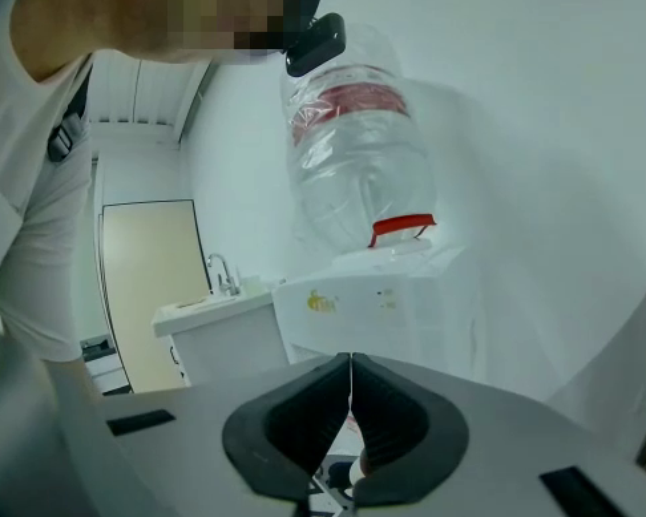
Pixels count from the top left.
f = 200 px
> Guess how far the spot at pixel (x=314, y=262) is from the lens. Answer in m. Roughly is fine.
0.69
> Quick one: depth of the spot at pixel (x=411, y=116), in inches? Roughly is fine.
10
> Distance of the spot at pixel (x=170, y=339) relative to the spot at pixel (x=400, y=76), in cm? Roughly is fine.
90
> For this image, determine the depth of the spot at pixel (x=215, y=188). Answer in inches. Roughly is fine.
52
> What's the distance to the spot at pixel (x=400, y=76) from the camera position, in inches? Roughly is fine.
11
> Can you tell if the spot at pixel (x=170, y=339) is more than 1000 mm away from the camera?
no
